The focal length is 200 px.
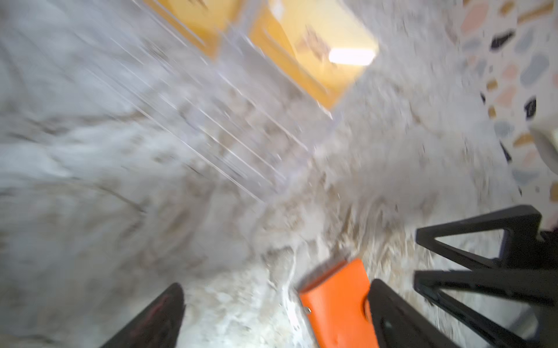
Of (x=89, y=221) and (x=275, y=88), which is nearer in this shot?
(x=89, y=221)

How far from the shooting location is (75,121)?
0.528ft

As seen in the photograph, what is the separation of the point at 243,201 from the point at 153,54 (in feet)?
0.542

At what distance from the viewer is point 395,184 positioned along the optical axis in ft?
0.909

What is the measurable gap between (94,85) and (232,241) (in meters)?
0.177

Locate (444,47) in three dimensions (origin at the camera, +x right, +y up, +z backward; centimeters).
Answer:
(37.5, 28.2, -43.7)

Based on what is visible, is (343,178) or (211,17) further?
(343,178)

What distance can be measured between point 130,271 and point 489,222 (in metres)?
0.291

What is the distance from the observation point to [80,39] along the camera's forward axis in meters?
0.176

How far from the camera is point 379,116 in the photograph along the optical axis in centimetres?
29.9

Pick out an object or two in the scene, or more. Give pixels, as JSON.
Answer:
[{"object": "clear acrylic tiered rack", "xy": [230, 126]}]

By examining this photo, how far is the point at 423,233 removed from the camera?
0.191 metres

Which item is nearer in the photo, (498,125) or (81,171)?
(81,171)

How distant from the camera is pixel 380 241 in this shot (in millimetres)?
244

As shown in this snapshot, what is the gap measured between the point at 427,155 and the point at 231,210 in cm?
32.8

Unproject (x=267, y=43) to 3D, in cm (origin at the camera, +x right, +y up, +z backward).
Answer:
(-0.7, 10.3, -15.5)

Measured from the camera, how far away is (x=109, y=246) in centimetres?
15.0

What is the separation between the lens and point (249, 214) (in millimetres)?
194
